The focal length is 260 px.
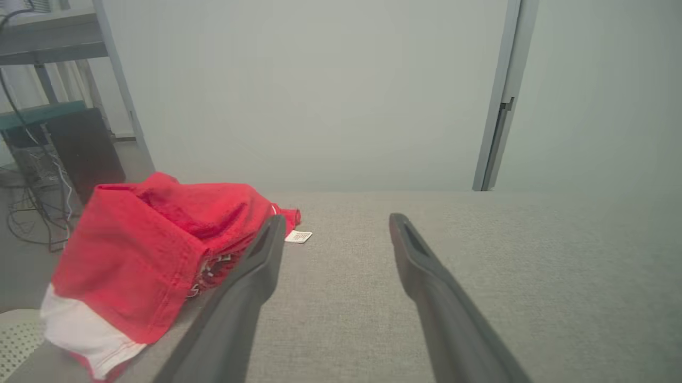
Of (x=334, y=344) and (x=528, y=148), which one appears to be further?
(x=528, y=148)

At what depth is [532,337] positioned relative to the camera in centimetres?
20.8

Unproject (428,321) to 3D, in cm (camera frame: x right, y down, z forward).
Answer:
(2.3, 3.1, 7.0)

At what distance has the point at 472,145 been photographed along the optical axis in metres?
0.70

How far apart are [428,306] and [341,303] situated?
0.19 metres

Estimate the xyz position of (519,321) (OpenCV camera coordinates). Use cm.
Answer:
(15.4, 10.1, 22.1)

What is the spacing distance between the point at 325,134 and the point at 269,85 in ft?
0.60

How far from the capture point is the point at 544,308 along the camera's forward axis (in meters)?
0.23

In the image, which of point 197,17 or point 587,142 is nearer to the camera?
point 197,17

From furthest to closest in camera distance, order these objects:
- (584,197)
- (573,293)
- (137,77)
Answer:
(137,77), (584,197), (573,293)

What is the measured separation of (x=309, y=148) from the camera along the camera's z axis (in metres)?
0.72

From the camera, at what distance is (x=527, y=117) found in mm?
673

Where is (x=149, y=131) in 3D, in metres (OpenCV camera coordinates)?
(-0.532, -0.205, 0.711)

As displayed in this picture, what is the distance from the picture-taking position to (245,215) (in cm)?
26.2

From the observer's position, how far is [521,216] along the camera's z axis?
0.37m

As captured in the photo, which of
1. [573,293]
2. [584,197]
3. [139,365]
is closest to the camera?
[139,365]

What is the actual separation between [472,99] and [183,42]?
2.375ft

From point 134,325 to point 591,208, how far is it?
0.61 metres

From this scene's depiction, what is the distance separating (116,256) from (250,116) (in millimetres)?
538

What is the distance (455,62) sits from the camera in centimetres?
61.7

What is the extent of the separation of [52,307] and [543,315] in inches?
17.49

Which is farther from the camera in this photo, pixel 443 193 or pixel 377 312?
pixel 443 193

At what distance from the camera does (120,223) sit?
0.22 m
